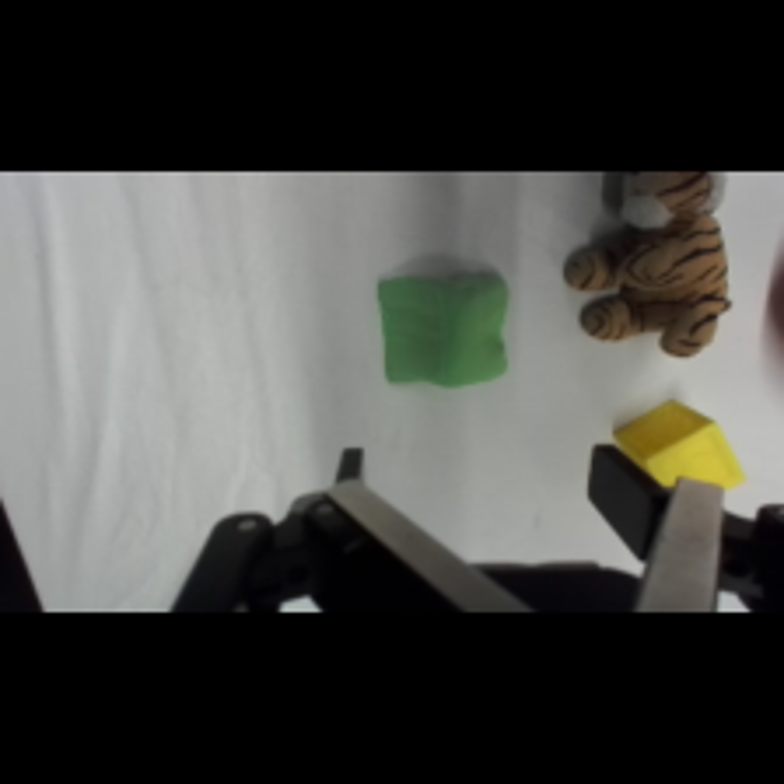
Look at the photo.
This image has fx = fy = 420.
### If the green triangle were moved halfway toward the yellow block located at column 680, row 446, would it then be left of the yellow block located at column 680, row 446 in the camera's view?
yes

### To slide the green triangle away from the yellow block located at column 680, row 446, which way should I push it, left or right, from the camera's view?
left

